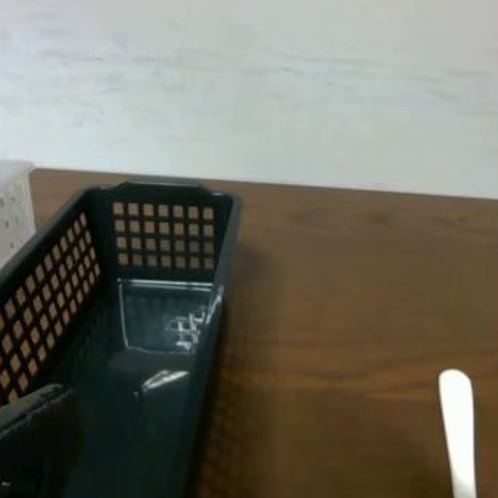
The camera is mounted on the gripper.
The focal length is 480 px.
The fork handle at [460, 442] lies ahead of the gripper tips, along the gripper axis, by 5.9 in.
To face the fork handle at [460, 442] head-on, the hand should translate 3.9 in to the right and 6.2 in down.
